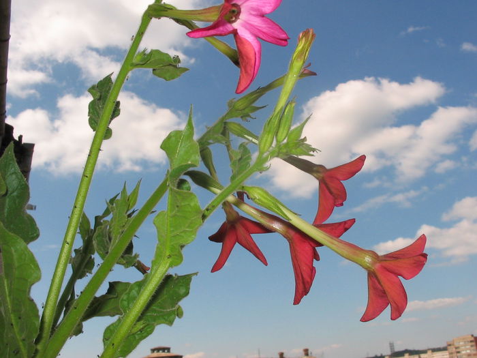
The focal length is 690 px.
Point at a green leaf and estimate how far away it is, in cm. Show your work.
Location: (152, 311)
Opposite edges: (105, 346), (194, 273)
Apparent size = √((194 − 105)² + (346 − 273)²) = 115 px
True size ≈ 5.1 cm
Depth = focal length × true size ÷ apparent size = 690 × 5.1 ÷ 115 = 30.6 cm
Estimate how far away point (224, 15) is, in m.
0.275
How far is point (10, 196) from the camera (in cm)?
30.0
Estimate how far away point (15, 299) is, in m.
0.274
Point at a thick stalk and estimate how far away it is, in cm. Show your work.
Location: (83, 190)
Opposite edges: (37, 354), (146, 13)
Apparent size = √((146 − 37)² + (354 − 13)²) = 358 px
True size ≈ 15.7 cm
Depth = focal length × true size ÷ apparent size = 690 × 15.7 ÷ 358 = 30.3 cm
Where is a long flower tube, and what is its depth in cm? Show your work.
Location: (367, 260)
Opposite edges: (229, 196), (407, 296)
Apparent size = √((407 − 229)² + (296 − 196)²) = 204 px
True size ≈ 9.2 cm
Depth = focal length × true size ÷ apparent size = 690 × 9.2 ÷ 204 = 31.1 cm
